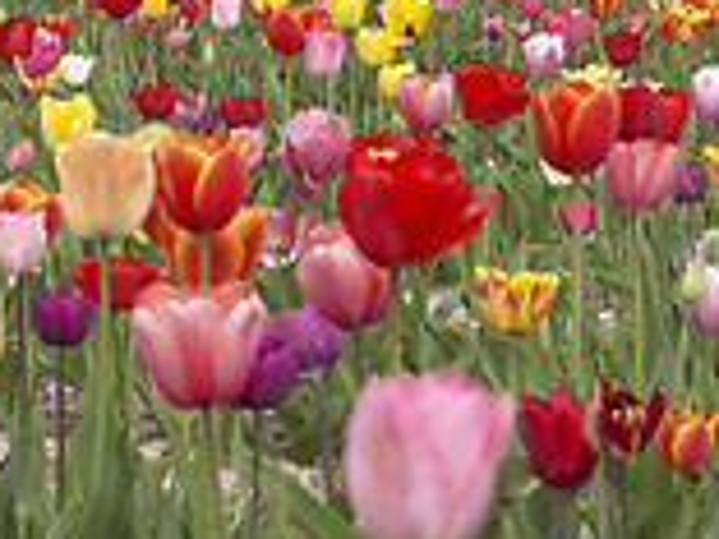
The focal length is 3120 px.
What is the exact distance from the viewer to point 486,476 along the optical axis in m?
1.67

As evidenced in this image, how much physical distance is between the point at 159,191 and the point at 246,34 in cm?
768

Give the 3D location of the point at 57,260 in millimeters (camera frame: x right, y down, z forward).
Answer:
(-612, -18, 6352)

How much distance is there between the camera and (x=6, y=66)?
392 inches

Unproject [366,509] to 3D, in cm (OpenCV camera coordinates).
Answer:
(0, 13, 169)

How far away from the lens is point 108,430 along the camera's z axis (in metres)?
3.85

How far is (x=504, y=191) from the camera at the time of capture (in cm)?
755

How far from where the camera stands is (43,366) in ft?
19.0

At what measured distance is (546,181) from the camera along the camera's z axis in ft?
24.7

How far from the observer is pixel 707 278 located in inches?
172

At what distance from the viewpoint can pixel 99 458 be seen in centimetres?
388

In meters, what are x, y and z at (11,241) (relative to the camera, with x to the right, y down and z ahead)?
(-0.46, -0.04, 4.14)

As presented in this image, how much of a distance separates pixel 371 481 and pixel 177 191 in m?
1.97

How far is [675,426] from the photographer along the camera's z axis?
3.45 metres

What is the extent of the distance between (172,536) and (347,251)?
15.2 inches
